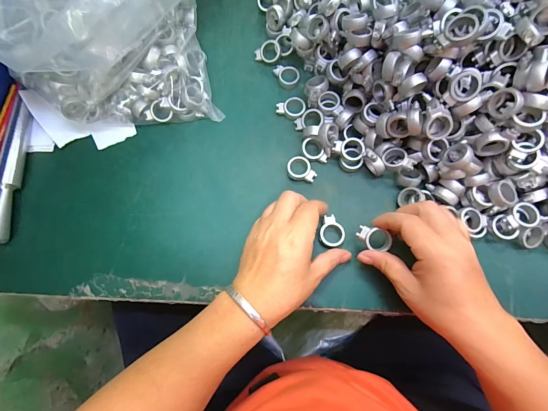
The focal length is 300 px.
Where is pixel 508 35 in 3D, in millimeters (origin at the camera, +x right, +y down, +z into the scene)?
(209, -152, 269)

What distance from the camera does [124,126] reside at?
352 mm

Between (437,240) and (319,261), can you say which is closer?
(437,240)

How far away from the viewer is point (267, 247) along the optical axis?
0.264 metres

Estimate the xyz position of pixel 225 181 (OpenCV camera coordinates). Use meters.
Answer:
(-0.054, -0.027, 0.338)

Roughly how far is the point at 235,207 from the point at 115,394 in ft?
0.626

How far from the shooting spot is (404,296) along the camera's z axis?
0.260 meters

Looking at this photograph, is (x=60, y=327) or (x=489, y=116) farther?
(x=60, y=327)

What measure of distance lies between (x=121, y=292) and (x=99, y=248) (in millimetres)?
55

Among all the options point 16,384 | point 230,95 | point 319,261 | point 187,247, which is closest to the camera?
point 319,261

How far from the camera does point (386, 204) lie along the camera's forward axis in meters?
0.326

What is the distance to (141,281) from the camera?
31.1 centimetres

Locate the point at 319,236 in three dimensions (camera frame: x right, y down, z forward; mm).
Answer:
(48, 33, 317)

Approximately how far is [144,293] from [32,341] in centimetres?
103.8

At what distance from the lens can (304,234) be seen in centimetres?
26.0

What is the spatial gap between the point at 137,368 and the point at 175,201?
0.164 meters

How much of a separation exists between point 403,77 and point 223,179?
8.30 inches

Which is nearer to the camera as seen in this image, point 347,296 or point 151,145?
point 347,296

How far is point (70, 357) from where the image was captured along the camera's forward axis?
0.994 m

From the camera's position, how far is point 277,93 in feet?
1.212

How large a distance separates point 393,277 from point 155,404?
0.216m

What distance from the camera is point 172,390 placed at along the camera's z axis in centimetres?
22.7

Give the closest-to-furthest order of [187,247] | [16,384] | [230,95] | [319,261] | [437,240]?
[437,240]
[319,261]
[187,247]
[230,95]
[16,384]
